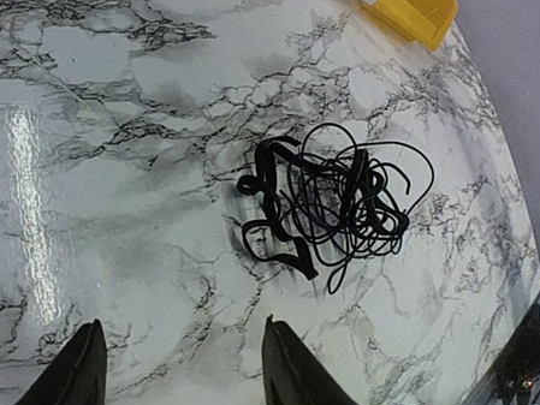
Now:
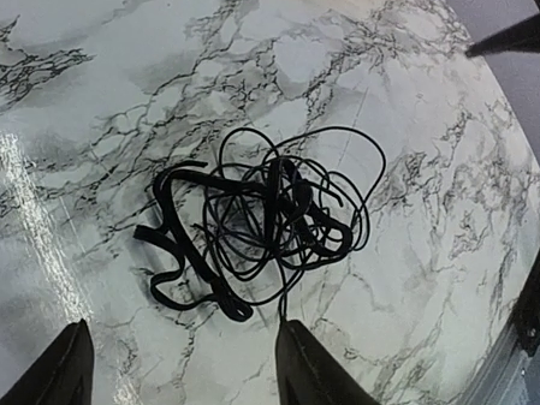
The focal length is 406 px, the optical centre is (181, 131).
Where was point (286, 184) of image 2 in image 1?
[366, 168]
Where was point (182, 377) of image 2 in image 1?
[245, 324]
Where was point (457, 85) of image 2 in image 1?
[480, 152]
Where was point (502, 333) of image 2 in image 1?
[485, 375]
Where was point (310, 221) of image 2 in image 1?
[376, 206]
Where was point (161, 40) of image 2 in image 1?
[268, 41]
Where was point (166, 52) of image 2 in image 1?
[271, 51]
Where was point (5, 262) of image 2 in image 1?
[119, 181]
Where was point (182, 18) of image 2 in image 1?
[284, 29]
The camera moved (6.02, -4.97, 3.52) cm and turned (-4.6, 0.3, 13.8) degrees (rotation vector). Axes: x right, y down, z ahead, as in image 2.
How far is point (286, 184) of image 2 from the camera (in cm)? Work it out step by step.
In image 1: (366, 168)
Lens distortion: too large to triangulate
Depth ≈ 20.1 cm
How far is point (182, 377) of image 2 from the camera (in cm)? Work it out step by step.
In image 1: (245, 324)
Lens distortion: too large to triangulate
Depth ≈ 19.2 cm
